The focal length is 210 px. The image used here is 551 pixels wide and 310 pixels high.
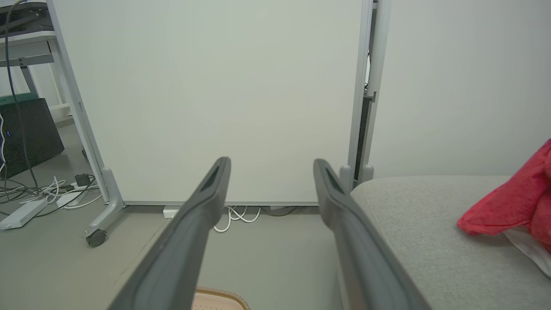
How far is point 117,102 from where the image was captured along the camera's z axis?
738 mm

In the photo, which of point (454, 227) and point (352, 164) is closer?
point (454, 227)

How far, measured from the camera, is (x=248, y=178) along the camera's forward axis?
82.4cm

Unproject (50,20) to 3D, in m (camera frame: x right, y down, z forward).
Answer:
(-0.850, -0.514, 0.743)

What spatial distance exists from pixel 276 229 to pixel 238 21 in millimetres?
730

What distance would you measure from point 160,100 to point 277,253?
26.16 inches

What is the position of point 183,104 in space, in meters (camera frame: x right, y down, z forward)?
(-0.309, -0.173, 0.724)

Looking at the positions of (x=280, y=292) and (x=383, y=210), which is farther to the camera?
(x=280, y=292)

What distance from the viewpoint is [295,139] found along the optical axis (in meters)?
0.75

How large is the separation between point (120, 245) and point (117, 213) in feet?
0.78

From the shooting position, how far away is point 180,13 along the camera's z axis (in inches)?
24.21

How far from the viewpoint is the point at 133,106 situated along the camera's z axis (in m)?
0.74

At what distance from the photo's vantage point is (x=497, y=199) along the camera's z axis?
10.17 inches

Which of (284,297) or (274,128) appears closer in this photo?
(284,297)

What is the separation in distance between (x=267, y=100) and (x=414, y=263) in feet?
1.88

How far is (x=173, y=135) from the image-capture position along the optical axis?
0.77 m

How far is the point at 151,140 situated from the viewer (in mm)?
787

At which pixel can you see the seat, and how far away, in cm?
(413, 224), 32.8 cm
